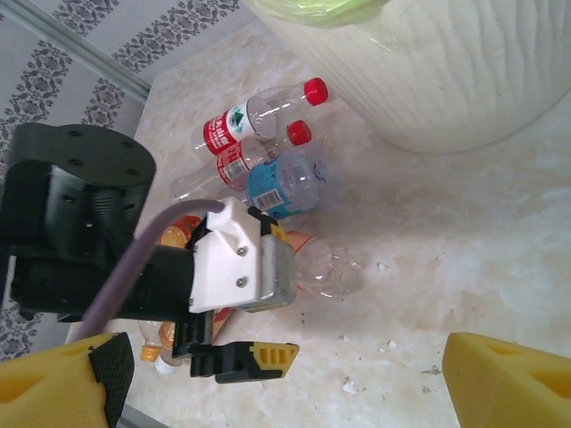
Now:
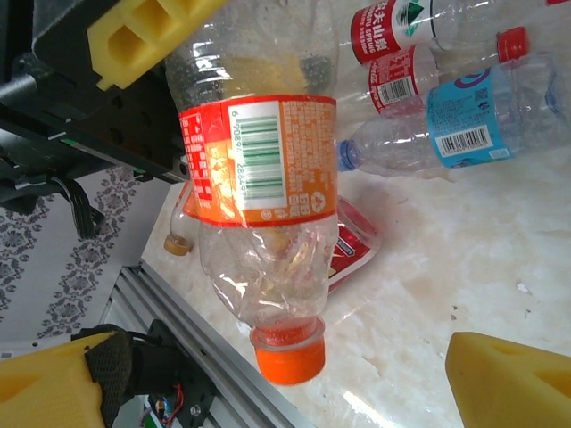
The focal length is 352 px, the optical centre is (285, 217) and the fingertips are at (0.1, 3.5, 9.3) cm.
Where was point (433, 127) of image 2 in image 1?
[250, 191]
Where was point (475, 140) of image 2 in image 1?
[273, 199]
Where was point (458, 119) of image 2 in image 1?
[262, 185]
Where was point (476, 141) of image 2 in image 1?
[274, 199]
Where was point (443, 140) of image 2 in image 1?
[257, 199]
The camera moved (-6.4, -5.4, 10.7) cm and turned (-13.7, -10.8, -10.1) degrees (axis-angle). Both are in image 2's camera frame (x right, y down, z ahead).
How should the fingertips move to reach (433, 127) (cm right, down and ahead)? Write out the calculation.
Match in image 1: (250, 191)
Lens distortion: small
With the camera's turn undone = (250, 191) rotated by (13.7, 10.8, 10.1) degrees = (330, 103)
Disparity in x = 330 - 433 = -103 px
Pixels from centre = 330 - 285 = 45 px
Depth = (focal length * move right - pixels from centre * move ahead) / disparity = (352 * (-6.4) - 45 * 10.7) / (-103) = (-2252.8 - 481.5) / (-103) = -2734.3 / (-103) = 26.5 cm
Right of the camera = (x - centre x) * depth / focal length = (433 - 285) * 26.5 / 352 = 11.1 cm
Down from the camera = (y - centre y) * depth / focal length = (127 - 217) * 26.5 / 352 = -6.8 cm
From the fingertips = (right, down, depth) - fingertips = (11.1, -6.8, 26.5) - (0.1, 3.5, 9.3) = (11.0, -10.3, 17.2) cm
Between the fingers? no
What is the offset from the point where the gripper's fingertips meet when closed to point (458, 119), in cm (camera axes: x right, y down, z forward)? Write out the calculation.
Match in image 1: (262, 185)
Lens distortion: small
With the camera's turn undone = (262, 185) rotated by (13.7, 10.8, 10.1) degrees = (343, 98)
Disparity in x = 343 - 458 = -115 px
Pixels from centre = 343 - 285 = 58 px
Depth = (focal length * move right - pixels from centre * move ahead) / disparity = (352 * (-6.4) - 58 * 10.7) / (-115) = (-2252.8 - 620.6) / (-115) = -2873.4 / (-115) = 25.0 cm
Right of the camera = (x - centre x) * depth / focal length = (458 - 285) * 25.0 / 352 = 12.3 cm
Down from the camera = (y - centre y) * depth / focal length = (119 - 217) * 25.0 / 352 = -7.0 cm
From the fingertips = (right, down, depth) - fingertips = (12.3, -7.0, 25.0) - (0.1, 3.5, 9.3) = (12.2, -10.5, 15.7) cm
Between the fingers? no
